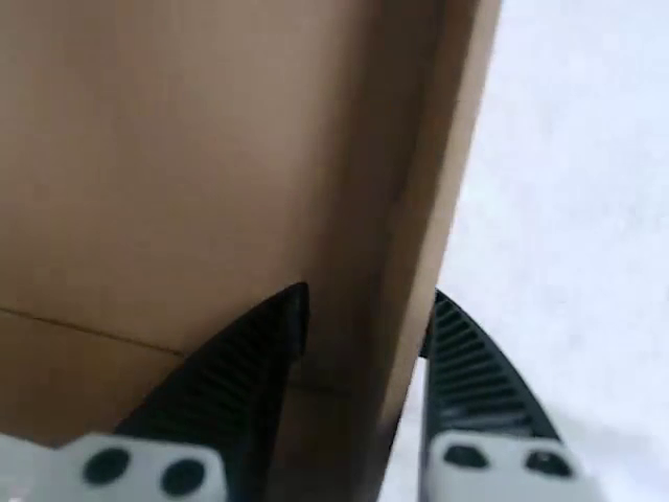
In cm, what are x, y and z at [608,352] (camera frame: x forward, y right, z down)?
(16.0, 9.0, 3.4)

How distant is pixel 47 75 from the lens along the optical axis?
0.156m

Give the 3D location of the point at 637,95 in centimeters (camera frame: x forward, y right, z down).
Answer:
(16.2, 10.1, -5.4)

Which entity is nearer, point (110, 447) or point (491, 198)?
point (110, 447)

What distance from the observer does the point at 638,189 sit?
0.525 ft

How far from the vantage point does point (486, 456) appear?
81 millimetres

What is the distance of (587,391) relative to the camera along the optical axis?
0.160 meters

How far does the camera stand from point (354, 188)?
15.5cm

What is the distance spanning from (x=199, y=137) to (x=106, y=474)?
0.365ft

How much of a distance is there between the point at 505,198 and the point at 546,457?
0.333 ft

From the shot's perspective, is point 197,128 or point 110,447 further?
point 197,128

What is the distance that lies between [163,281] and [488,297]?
0.114 meters

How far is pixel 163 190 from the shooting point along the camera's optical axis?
0.161 m

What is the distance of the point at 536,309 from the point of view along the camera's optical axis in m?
0.162

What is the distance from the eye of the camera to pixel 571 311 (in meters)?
0.162

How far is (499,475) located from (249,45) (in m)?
0.141

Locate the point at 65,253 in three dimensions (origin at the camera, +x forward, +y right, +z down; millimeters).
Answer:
(166, -97, 1)

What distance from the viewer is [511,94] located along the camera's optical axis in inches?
6.50

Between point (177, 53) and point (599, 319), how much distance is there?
16.7cm

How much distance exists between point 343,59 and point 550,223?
0.292ft
